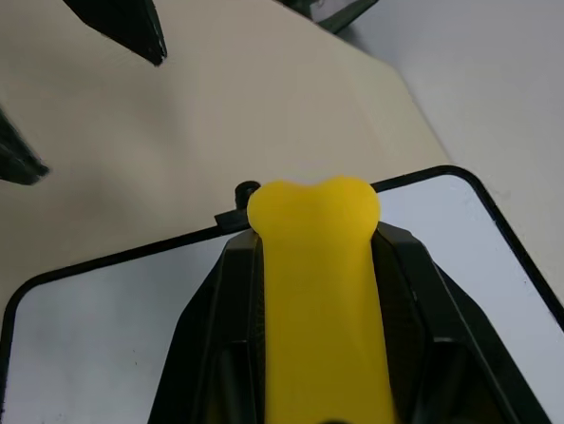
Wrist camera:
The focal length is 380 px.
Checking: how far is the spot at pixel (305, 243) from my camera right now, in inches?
3.5 in
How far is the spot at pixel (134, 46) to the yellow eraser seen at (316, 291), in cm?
11.9 cm
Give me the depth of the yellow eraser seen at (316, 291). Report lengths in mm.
84 mm
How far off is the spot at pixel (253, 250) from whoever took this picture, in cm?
8.5 cm
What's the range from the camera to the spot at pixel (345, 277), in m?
0.084 m
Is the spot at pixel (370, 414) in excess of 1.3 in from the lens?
yes
